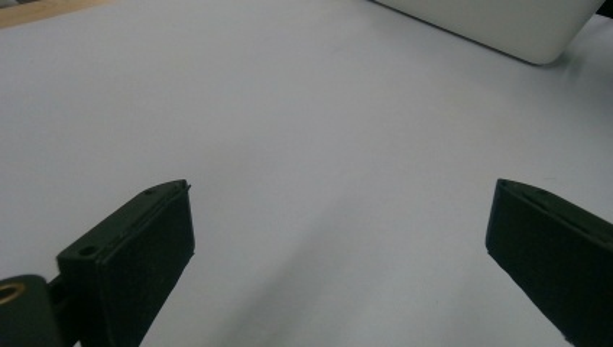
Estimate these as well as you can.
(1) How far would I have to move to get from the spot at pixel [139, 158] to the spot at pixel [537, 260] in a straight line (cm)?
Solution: about 20.3 cm
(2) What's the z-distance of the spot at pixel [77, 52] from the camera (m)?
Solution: about 0.264 m
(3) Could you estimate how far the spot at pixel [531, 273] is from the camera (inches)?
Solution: about 3.1 in
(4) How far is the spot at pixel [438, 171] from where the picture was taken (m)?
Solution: about 0.213 m
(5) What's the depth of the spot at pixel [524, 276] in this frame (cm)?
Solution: about 8.0 cm
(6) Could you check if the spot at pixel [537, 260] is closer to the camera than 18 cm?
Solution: yes
